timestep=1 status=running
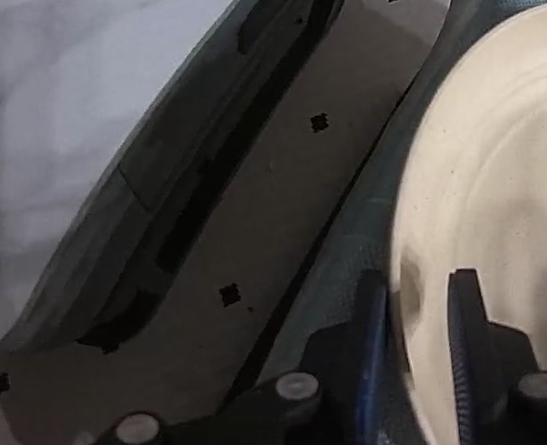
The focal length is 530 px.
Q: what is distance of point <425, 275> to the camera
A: 134 mm
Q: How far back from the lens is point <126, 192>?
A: 280 mm
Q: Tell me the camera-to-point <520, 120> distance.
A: 149 mm
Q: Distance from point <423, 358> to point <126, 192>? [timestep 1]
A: 200 mm
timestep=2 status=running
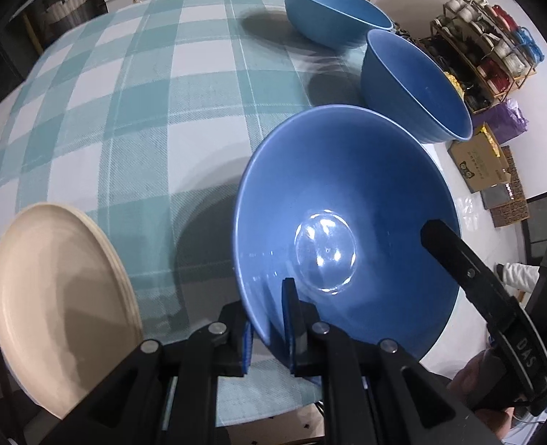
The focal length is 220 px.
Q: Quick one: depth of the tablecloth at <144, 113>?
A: 180 mm
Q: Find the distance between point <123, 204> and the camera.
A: 161 mm
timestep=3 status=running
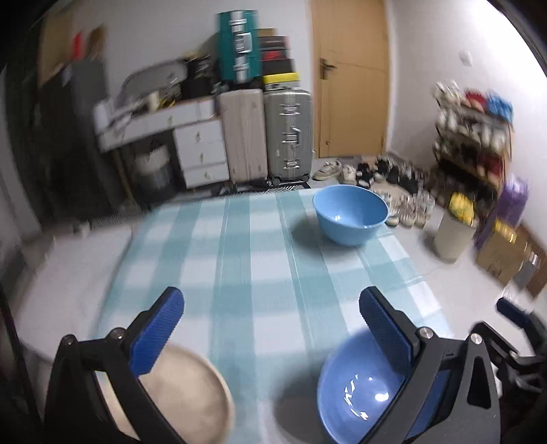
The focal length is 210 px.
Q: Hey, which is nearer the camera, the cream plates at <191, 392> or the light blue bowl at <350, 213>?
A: the cream plates
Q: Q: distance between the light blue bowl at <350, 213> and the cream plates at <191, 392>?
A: 489 mm
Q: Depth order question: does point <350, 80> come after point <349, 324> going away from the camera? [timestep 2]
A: yes
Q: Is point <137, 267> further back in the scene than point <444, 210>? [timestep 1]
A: yes
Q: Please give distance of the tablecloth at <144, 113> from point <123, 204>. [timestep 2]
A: 98 mm
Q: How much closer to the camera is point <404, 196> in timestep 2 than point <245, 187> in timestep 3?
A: 1439 mm
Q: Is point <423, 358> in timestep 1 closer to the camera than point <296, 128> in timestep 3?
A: yes
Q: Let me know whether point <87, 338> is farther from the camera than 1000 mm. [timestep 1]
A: no
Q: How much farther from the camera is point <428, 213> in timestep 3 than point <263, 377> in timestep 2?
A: 968 mm
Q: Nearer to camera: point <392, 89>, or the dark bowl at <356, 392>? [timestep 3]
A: the dark bowl at <356, 392>
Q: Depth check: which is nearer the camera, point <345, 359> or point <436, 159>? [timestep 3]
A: point <345, 359>
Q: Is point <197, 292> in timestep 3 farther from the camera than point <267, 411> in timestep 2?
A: yes
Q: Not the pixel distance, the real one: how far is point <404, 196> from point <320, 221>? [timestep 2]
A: 73 mm
